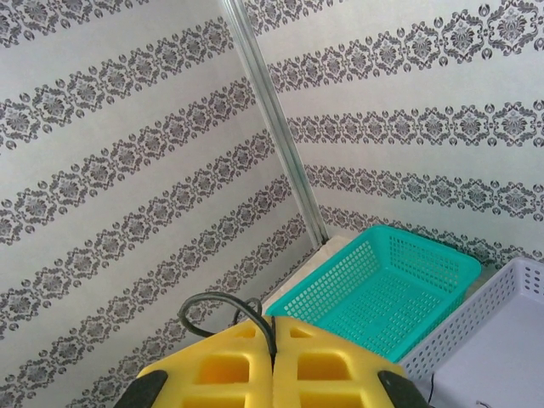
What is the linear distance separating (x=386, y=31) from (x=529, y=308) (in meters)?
0.544

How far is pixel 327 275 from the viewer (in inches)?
29.03

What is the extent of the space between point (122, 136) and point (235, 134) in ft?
0.852

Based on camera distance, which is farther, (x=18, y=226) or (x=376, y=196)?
(x=376, y=196)

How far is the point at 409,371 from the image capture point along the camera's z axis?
1.732 feet

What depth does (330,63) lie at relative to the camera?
2.150 feet

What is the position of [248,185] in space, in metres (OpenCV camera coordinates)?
(-0.060, -0.056, 0.856)

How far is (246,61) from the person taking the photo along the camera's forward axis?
30.59 inches

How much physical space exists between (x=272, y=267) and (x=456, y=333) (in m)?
0.501

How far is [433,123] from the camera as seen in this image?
22.56 inches

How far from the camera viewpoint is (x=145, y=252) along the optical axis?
720 mm

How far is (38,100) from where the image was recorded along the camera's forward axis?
22.03 inches

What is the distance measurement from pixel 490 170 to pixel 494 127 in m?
0.076

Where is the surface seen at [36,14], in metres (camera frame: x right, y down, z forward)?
(-0.383, -0.314, 0.539)

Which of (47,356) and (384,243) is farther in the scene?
(384,243)

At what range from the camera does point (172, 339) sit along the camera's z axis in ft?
2.605

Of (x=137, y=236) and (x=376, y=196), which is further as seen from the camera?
(x=376, y=196)
